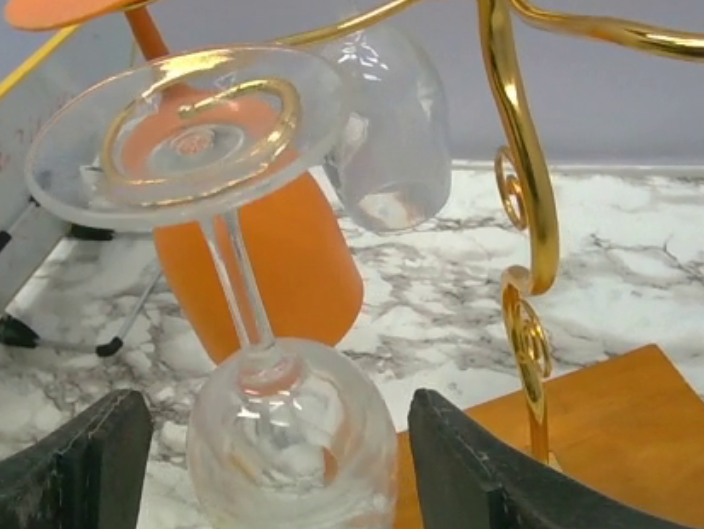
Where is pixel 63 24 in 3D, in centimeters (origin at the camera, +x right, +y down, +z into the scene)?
(-8.3, -6.8, 19.0)

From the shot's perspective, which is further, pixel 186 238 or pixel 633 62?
pixel 633 62

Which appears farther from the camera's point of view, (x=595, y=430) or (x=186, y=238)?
(x=595, y=430)

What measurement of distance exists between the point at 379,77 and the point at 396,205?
6.3 cm

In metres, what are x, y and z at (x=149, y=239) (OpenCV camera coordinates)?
(-0.214, -0.026, 0.695)

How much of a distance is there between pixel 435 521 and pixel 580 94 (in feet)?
1.758

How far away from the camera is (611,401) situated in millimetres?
419

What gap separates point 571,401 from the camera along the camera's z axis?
425 mm

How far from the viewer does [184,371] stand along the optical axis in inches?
21.53

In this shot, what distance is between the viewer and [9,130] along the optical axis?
471 mm

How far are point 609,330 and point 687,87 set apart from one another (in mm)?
213

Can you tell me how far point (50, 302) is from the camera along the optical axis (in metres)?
0.657

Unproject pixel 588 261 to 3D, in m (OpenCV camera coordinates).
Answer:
(0.183, -0.001, 0.535)

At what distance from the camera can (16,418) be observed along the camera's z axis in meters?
0.551

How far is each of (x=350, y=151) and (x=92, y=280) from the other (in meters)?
0.442

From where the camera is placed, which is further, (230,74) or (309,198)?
(309,198)

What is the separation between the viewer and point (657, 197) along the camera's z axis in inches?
22.47

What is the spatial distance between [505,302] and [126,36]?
0.444m

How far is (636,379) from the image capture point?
0.427 metres

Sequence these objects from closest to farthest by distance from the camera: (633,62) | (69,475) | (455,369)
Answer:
1. (69,475)
2. (455,369)
3. (633,62)

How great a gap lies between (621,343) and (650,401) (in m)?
0.067

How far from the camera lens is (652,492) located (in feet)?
1.222

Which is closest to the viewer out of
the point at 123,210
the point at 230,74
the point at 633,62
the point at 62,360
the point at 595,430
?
the point at 123,210
